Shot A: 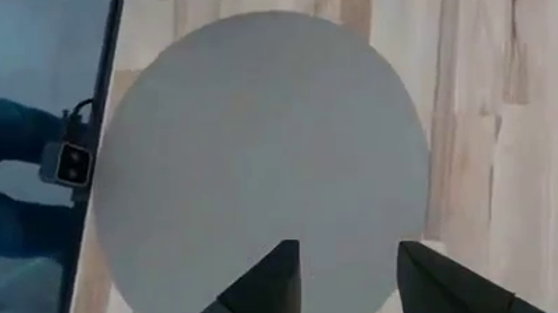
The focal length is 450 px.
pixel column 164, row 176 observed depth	516 mm
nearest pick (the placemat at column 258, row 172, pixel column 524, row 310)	pixel column 524, row 310
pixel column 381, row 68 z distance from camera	459 mm
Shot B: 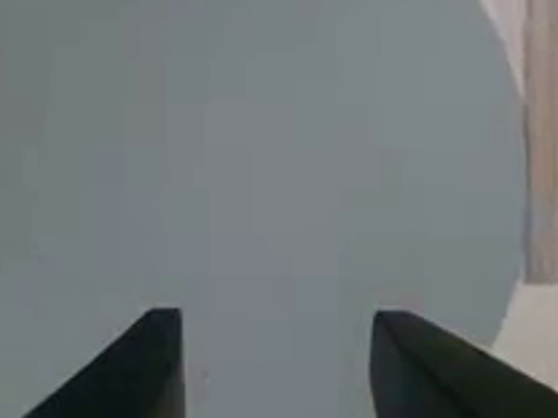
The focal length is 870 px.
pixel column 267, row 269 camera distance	443 mm
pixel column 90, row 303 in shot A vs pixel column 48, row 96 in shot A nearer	pixel column 90, row 303 in shot A
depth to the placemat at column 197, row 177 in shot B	457 mm
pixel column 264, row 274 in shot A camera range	83 mm
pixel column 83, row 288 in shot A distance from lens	518 mm
